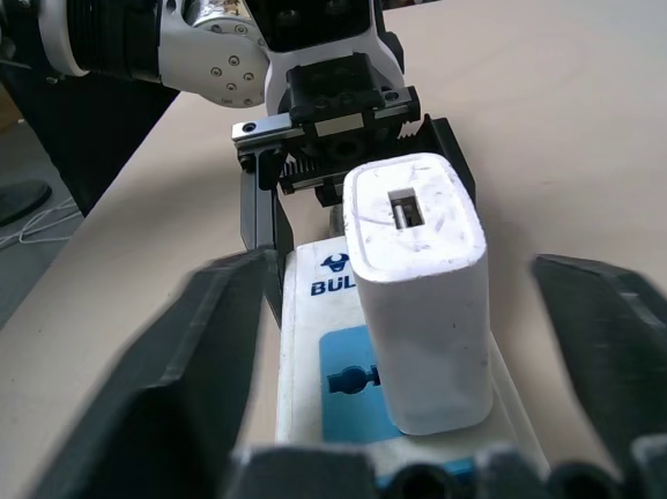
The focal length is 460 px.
### Measure longest side of the white charger @ (x=412, y=224). Write numbers in words.
Sixty-four millimetres

### Checking: how far is the white charger @ (x=412, y=224) from my camera right now? Write numbers in words.
Ninety-three millimetres

### Give your best guess for how wide the white charger @ (x=412, y=224) is. Write numbers in words.
Twenty-four millimetres

